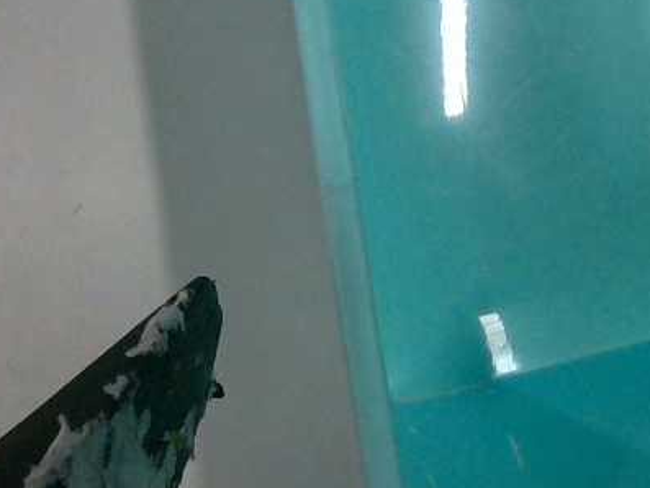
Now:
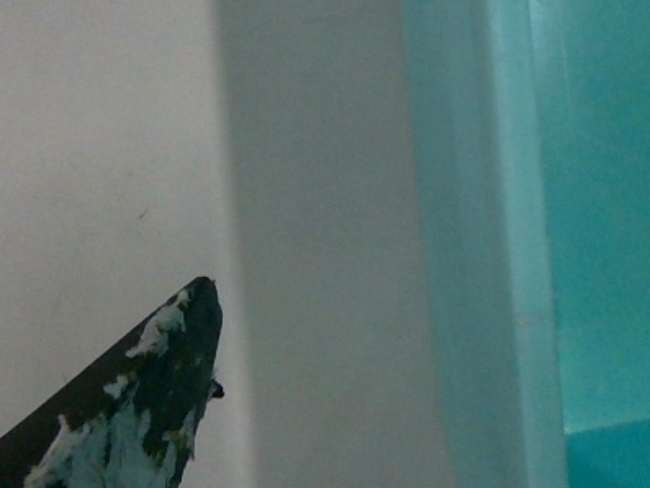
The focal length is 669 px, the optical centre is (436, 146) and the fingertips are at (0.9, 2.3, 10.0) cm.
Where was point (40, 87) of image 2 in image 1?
out of view
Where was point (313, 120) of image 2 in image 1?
[230, 118]
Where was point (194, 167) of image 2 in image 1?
[122, 168]
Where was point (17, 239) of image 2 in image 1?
out of view
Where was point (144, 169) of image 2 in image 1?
[76, 169]
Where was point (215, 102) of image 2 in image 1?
[138, 107]
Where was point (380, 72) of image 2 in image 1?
[287, 71]
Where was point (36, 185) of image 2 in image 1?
out of view
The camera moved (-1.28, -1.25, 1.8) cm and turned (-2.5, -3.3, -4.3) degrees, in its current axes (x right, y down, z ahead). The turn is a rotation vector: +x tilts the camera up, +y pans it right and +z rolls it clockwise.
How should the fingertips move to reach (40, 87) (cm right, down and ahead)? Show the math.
Match in image 1: out of view, so can't triangulate
Estimated depth: about 14.0 cm
Right of the camera = (x - centre x) * depth / focal length = (40 - 436) * 14.0 / 669 = -8.3 cm
Down from the camera = (y - centre y) * depth / focal length = (87 - 146) * 14.0 / 669 = -1.2 cm
Offset = (right, down, depth) - fingertips = (-8.3, -1.2, 14.0) - (0.9, 2.3, 10.0) = (-9.2, -3.5, 4.0) cm
Between the fingers? no
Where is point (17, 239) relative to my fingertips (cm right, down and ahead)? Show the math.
Match in image 1: out of view, so can't triangulate
Estimated depth: about 13.8 cm
Right of the camera = (x - centre x) * depth / focal length = (17 - 436) * 13.8 / 669 = -8.6 cm
Down from the camera = (y - centre y) * depth / focal length = (239 - 146) * 13.8 / 669 = 1.9 cm
Offset = (right, down, depth) - fingertips = (-8.6, 1.9, 13.8) - (0.9, 2.3, 10.0) = (-9.5, -0.4, 3.8) cm
Between the fingers? no
